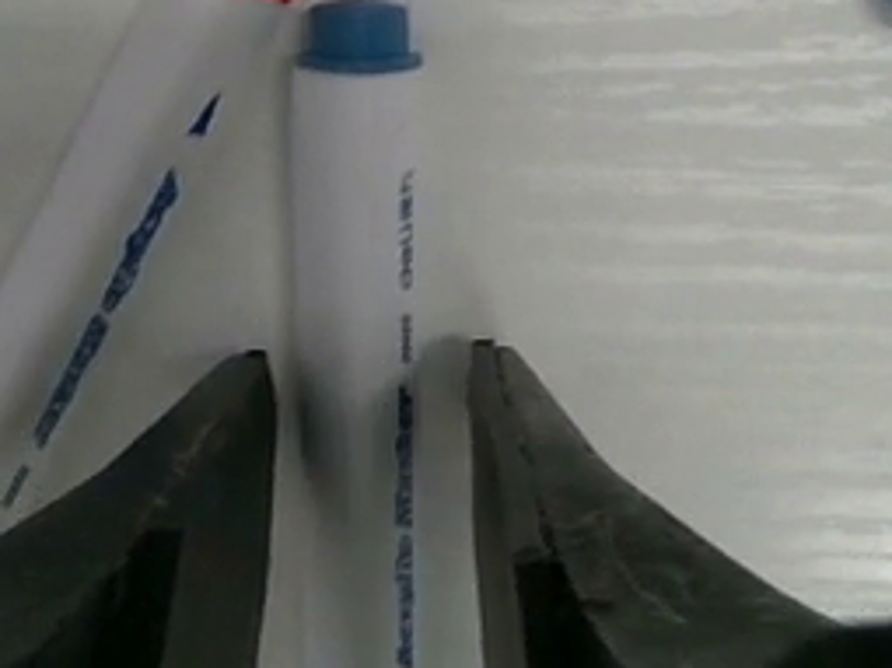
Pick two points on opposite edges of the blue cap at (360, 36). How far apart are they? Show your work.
Actual size ≈ 1.0 cm
Edge pixels: (306, 36), (407, 36)
Size in the image = 407 - 306 = 101 px
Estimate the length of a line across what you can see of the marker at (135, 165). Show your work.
Actual size ≈ 1.3 cm
Edge pixels: (71, 134), (188, 191)
Size in the image = sqrt((188 - 71)^2 + (191 - 134)^2) = 130 px
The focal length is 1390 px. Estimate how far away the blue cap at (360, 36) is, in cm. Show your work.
Distance = focal length * actual size / size in the image = 1390 * 1.0 / 101 = 13.8 cm
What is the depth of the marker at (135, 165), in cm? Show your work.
Distance = focal length * actual size / size in the image = 1390 * 1.3 / 130 = 13.9 cm
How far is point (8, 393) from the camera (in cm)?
14.8
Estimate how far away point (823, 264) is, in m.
0.149
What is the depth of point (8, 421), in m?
0.149
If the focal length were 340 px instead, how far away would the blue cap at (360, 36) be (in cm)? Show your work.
Distance = focal length * actual size / size in the image = 340 * 1.0 / 101 = 3.4 cm
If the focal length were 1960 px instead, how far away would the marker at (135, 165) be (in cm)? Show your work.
Distance = focal length * actual size / size in the image = 1960 * 1.3 / 130 = 19.6 cm
